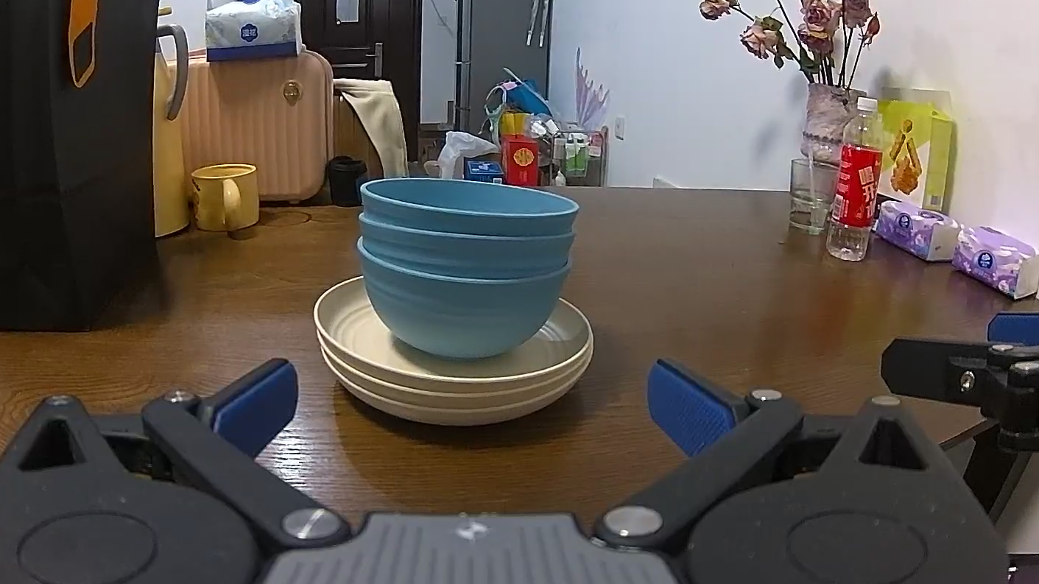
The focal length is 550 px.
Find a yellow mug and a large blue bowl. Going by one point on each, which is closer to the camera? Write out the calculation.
Yellow mug: pixel (225, 191), depth ≈ 65.9 cm
Large blue bowl: pixel (442, 253), depth ≈ 31.7 cm
Comparison: 31.7 < 65.9
Answer: large blue bowl
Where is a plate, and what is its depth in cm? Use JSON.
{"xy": [348, 323], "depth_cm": 40.9}
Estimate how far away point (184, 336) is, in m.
0.419
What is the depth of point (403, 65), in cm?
504.4
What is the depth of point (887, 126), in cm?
76.6
